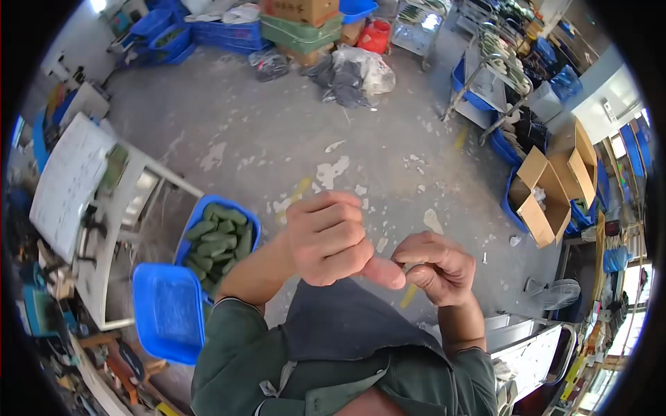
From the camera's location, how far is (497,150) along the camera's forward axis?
4.488ft

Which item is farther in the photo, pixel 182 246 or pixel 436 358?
pixel 182 246

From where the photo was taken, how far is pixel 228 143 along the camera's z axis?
146.9cm

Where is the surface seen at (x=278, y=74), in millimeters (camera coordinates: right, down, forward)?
(-461, -1200, 1504)

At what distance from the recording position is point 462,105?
137.5 cm

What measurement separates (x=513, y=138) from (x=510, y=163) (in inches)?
8.48

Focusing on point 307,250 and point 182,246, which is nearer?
point 307,250

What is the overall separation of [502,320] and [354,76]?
7.130 feet

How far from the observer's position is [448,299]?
18.2 centimetres

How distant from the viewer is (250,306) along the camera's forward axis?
313mm

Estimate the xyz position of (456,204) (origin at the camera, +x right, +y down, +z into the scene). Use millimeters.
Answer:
(913, -78, 1399)

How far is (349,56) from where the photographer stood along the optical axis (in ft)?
4.492

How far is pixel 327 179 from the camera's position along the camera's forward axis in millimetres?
1435

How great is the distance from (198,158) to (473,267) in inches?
73.09

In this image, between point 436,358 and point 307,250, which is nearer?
point 307,250

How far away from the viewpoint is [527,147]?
45.25 inches

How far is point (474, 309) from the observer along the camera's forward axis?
242 mm

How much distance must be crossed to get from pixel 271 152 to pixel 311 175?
0.362 metres

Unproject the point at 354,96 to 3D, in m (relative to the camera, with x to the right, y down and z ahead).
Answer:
(0.165, -0.929, 1.495)

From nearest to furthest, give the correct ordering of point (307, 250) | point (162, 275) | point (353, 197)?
point (307, 250) < point (353, 197) < point (162, 275)

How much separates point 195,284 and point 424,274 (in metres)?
1.190

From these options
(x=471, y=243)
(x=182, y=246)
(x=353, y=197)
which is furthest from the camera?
(x=471, y=243)

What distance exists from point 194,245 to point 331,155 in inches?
44.51
